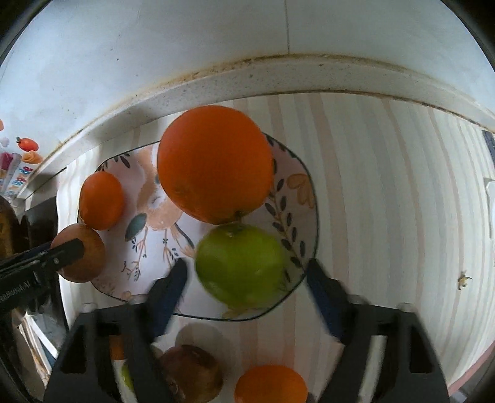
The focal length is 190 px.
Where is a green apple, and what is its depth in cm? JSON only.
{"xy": [239, 260], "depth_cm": 10.3}
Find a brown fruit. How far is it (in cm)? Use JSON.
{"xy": [90, 266], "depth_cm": 13.6}
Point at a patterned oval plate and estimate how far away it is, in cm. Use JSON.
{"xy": [153, 234], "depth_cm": 17.6}
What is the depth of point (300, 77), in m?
0.158
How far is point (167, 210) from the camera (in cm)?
17.7
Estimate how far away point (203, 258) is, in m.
0.115
